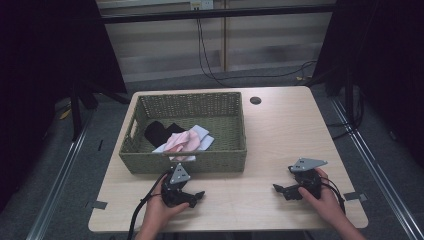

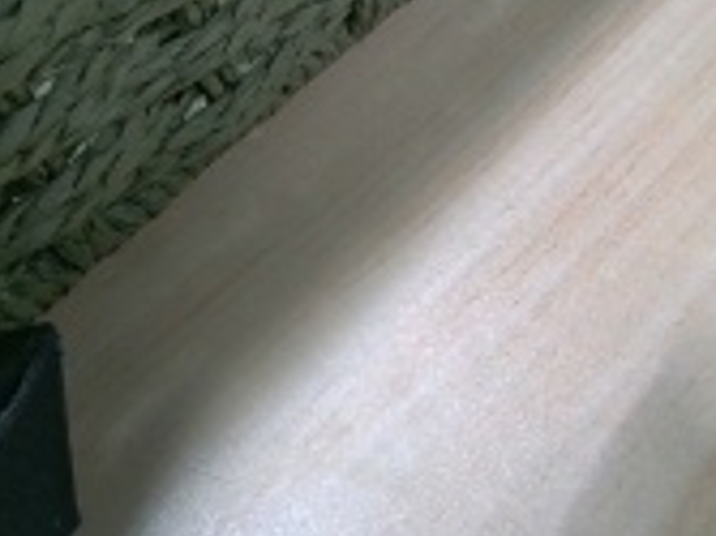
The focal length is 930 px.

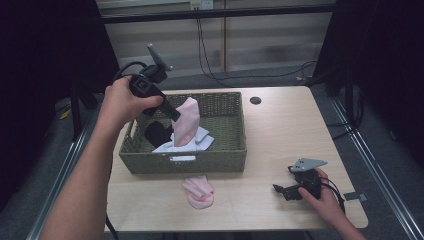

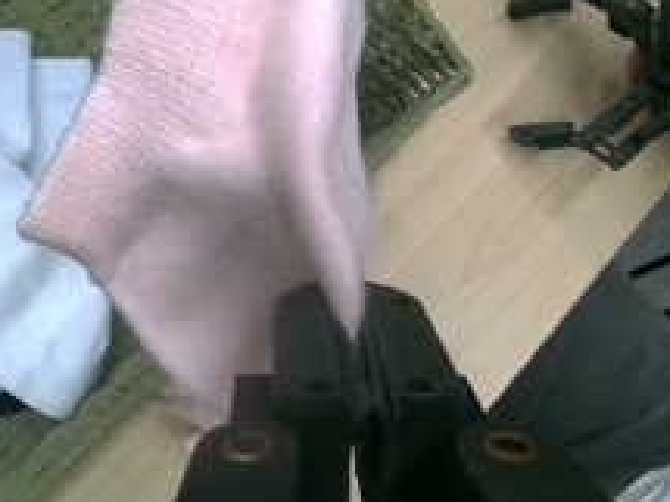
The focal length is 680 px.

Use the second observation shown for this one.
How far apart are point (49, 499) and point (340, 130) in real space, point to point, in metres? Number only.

0.07

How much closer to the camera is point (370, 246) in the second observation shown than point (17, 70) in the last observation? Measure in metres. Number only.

0.19

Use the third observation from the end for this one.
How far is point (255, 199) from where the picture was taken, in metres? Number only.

0.12

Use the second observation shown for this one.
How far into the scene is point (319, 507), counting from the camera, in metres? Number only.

0.10

